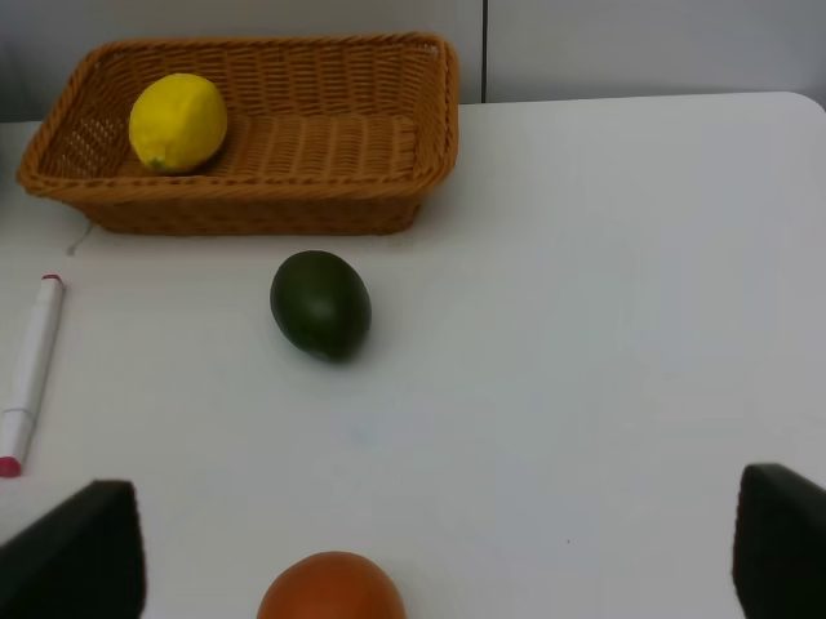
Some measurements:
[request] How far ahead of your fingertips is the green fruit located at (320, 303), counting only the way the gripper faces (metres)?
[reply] Around 0.327 m
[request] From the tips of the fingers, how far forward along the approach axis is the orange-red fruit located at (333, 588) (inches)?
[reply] Around 6.6 in
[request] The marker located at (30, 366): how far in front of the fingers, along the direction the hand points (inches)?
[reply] Around 13.6 in
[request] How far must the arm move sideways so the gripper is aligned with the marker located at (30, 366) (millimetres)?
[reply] 241 mm to the left
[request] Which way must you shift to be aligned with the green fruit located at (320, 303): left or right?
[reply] Left
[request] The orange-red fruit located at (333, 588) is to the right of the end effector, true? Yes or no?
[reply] No
